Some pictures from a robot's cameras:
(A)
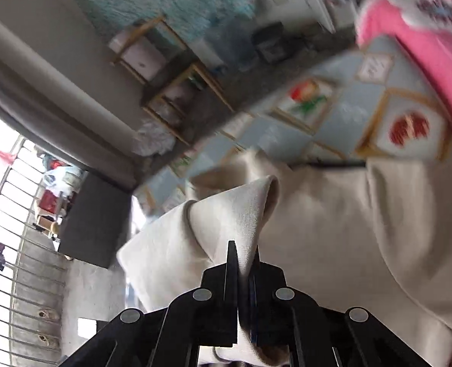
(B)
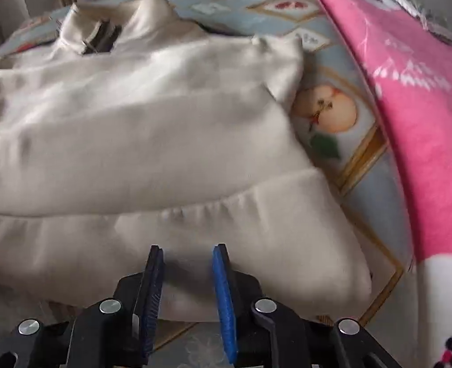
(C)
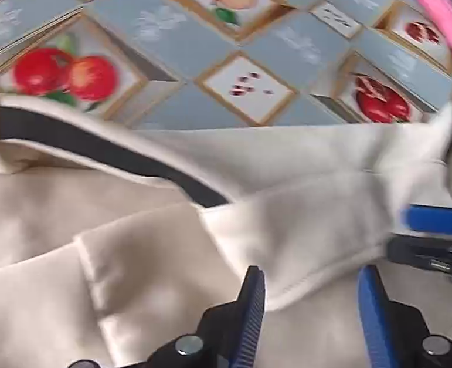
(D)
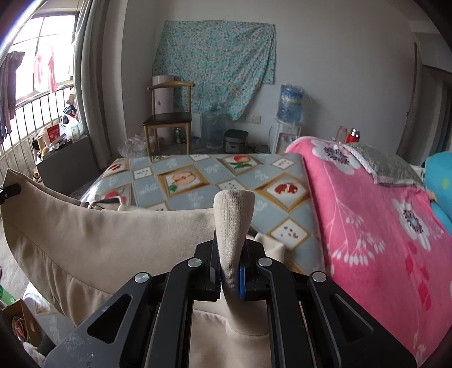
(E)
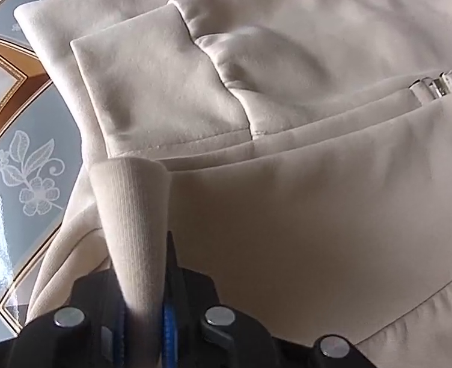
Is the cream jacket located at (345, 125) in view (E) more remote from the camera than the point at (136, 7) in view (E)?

No

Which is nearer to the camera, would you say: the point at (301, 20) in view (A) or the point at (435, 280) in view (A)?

point at (435, 280) in view (A)

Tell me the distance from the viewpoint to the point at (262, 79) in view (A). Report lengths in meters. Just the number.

1.46

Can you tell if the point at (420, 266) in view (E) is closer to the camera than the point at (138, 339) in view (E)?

No

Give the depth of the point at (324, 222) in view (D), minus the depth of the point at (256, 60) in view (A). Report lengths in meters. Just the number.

-1.17

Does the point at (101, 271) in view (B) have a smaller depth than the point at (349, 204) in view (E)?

Yes

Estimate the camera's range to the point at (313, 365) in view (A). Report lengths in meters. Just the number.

0.05

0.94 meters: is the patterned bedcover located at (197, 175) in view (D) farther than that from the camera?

No

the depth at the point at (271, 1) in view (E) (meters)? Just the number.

0.23

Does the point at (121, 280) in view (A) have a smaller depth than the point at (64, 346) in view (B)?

No

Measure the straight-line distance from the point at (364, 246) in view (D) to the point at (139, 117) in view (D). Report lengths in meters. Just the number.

1.97

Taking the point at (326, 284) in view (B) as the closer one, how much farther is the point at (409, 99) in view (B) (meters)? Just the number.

0.13

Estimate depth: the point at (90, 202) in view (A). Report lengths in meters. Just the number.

1.26

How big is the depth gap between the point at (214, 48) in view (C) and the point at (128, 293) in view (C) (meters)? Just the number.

0.14

